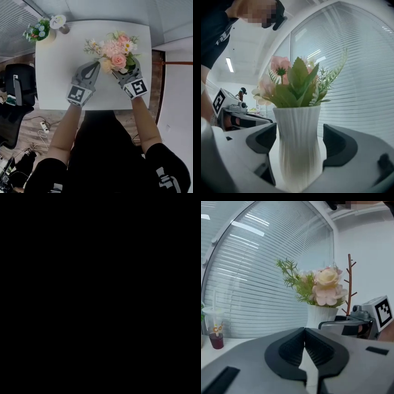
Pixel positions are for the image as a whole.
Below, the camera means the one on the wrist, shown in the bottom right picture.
The front-to-back separation from the spot at pixel (273,239) back to the spot at pixel (303,252) is 0.171 m.
The depth of the spot at pixel (311,234) is 0.592 m.
Looking at the spot at pixel (357,245) and the spot at pixel (285,303), the camera sits closer to the spot at pixel (285,303).
The camera is separated from the spot at pixel (274,327) by 0.465 m.
Looking through the camera, the spot at pixel (244,311) is about 0.341 m away.
